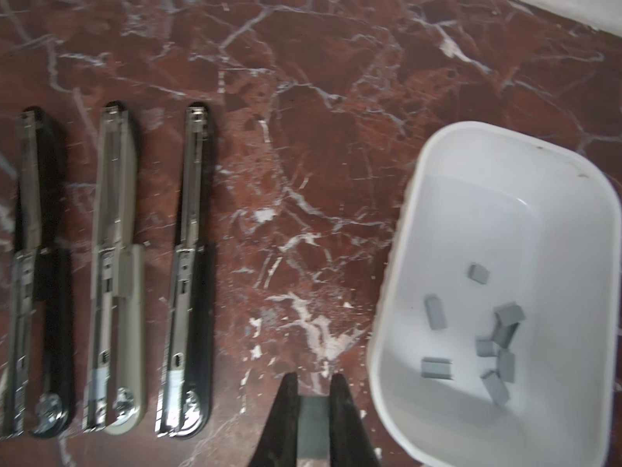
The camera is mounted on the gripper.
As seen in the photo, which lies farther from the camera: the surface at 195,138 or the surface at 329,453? The surface at 195,138.
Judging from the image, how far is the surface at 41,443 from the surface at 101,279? 6 inches.
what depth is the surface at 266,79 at 12 inches.
